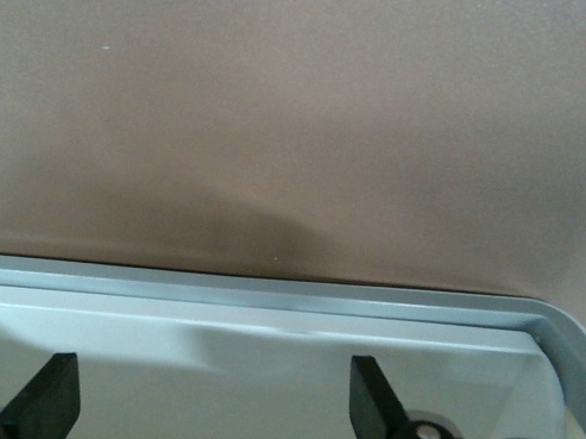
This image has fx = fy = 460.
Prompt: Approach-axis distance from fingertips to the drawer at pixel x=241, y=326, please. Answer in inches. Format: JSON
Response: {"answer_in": 0.7}

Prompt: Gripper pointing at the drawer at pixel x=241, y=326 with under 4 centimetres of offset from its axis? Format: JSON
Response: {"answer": true}

